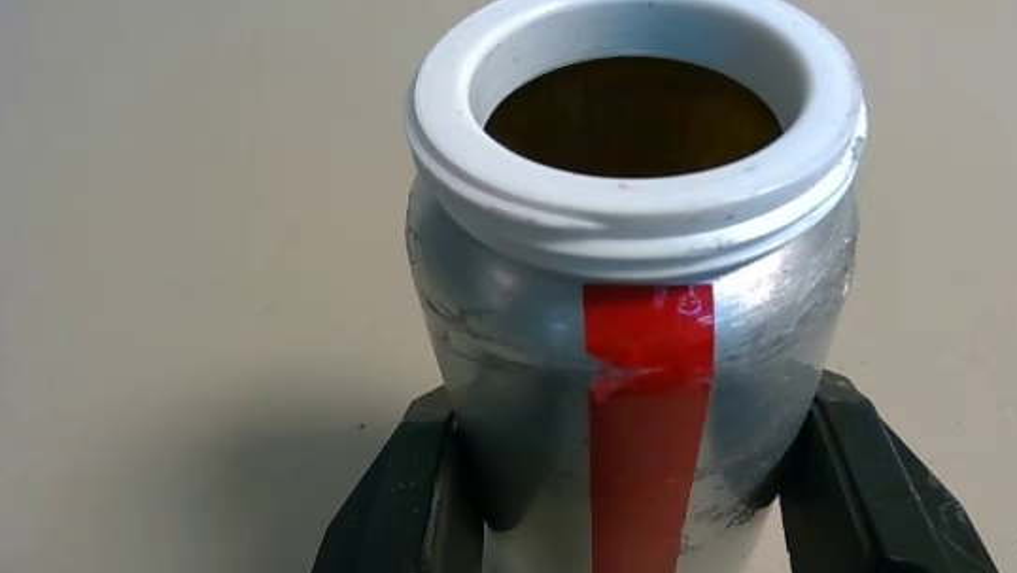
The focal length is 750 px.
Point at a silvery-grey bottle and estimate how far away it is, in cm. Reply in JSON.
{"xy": [637, 142], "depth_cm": 9.7}
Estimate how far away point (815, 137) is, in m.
0.068
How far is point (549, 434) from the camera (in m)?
0.081
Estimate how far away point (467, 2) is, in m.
0.304
